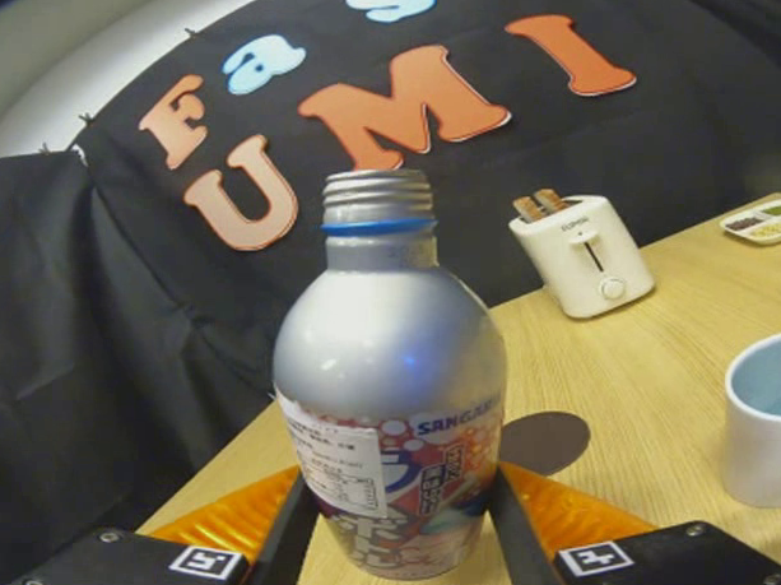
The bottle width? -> Looks like 6.1 centimeters.
